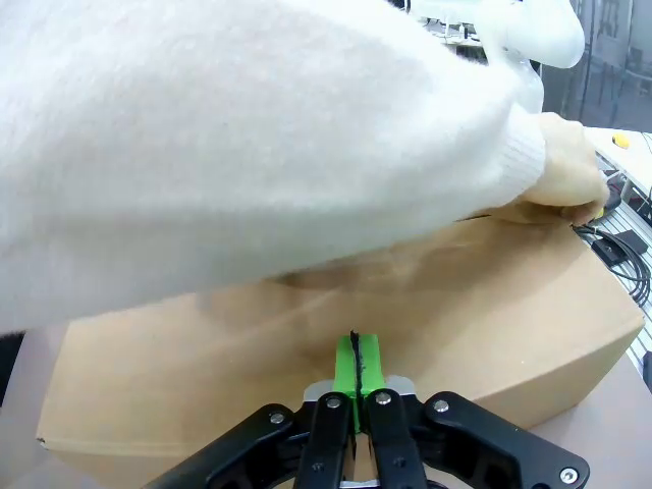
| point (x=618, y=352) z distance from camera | 18 cm |
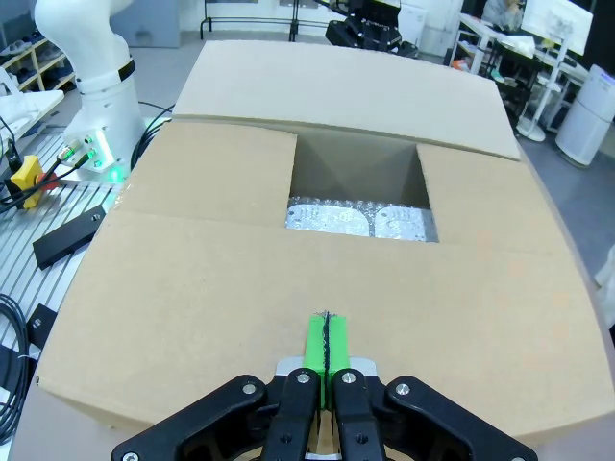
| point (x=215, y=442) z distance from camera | 8 cm |
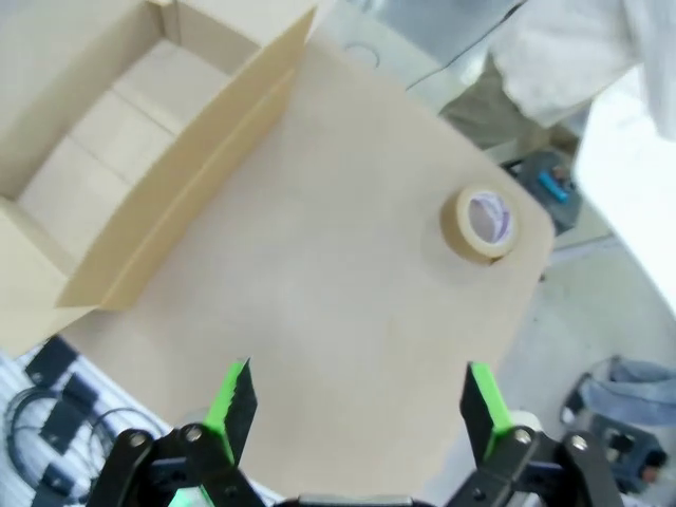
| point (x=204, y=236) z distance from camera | 46 cm |
